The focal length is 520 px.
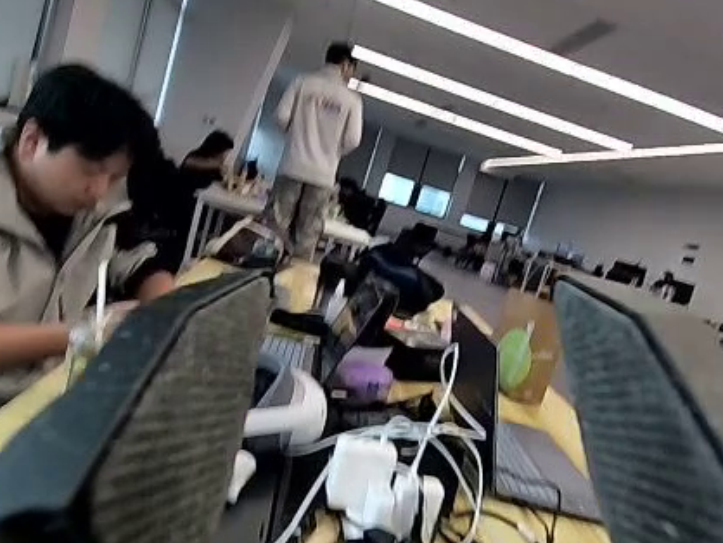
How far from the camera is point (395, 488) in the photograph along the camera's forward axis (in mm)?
643

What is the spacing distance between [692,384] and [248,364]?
0.067 m

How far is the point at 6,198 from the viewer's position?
0.986 meters

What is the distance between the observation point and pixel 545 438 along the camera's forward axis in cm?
113.5

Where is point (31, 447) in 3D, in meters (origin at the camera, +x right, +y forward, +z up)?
(-0.034, 0.058, -0.018)

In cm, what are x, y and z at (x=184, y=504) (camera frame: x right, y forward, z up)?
(-2.3, 7.1, -3.0)

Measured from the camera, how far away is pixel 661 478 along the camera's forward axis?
0.060 meters

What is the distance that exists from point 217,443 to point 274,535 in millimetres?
583

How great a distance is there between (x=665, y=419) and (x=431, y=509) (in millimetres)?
636

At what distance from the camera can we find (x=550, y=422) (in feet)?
4.158

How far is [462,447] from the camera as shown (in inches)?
28.96

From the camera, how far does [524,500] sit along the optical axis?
832mm

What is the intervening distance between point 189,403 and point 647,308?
0.065m

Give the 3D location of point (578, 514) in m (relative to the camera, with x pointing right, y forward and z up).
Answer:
(0.358, 0.834, -0.401)

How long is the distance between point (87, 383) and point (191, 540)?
2.6 cm

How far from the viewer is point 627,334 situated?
0.068 m

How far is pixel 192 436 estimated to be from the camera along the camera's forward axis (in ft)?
0.240
